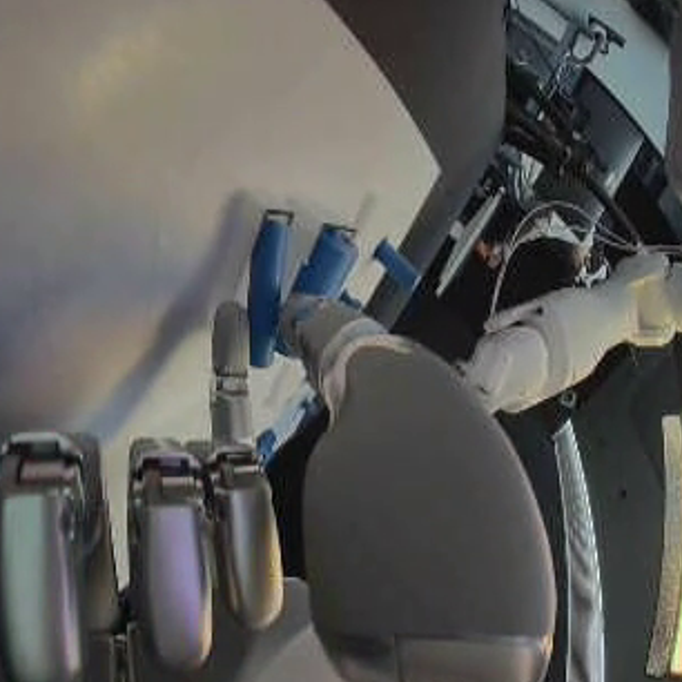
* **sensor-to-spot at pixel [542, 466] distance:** 213.3 cm
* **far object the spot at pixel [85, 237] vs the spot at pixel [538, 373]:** the spot at pixel [538, 373]
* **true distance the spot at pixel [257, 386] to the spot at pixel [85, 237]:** 17.7 cm
